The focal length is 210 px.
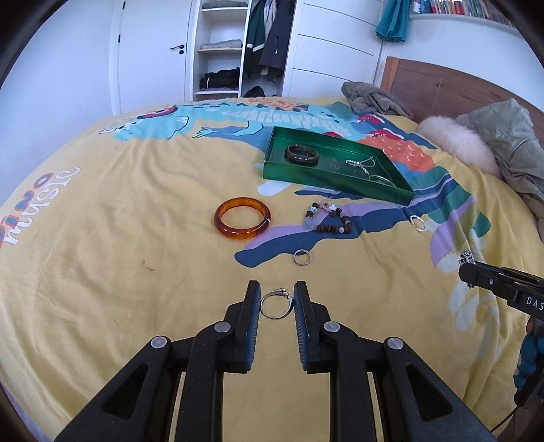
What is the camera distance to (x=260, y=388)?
0.460 feet

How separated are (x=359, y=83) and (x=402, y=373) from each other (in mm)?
1197

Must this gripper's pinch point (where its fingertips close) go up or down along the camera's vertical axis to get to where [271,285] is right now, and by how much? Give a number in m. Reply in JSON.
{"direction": "down", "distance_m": 0.023}

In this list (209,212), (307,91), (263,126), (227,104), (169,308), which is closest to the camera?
(169,308)

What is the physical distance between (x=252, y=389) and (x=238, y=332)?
0.360 feet

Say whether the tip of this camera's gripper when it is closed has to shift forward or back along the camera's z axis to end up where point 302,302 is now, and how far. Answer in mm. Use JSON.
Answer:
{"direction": "back", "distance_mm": 33}

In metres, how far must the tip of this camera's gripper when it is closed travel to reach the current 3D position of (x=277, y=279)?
0.095

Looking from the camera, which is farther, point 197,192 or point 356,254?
point 197,192

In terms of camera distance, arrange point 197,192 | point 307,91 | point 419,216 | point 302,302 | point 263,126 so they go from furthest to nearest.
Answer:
point 307,91 > point 263,126 > point 419,216 > point 197,192 > point 302,302

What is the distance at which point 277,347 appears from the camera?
169 millimetres

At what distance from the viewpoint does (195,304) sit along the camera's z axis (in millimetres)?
188

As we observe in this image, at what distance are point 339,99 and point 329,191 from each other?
3.425 feet

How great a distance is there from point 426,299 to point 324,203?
0.207 meters

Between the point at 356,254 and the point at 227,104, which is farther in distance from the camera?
the point at 227,104

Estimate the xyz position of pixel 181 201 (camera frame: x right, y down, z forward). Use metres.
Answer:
(-0.144, -0.046, 0.290)

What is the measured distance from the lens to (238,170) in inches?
14.32

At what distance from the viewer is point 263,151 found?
1.410 ft

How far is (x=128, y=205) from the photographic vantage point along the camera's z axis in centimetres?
26.8

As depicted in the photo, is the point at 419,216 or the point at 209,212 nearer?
the point at 209,212

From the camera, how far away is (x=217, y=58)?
55.50 inches

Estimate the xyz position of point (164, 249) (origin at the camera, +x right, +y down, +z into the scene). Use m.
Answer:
(-0.136, 0.021, 0.227)

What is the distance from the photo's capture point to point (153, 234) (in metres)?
0.238

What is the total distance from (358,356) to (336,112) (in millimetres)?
1082

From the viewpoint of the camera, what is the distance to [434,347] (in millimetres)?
162

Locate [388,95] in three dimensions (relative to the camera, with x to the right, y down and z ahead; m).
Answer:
(0.526, -0.644, 0.728)

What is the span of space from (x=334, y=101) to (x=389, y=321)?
4.091 feet

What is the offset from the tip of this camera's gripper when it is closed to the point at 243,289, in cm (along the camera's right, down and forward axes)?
(-3.4, 2.5, 7.9)
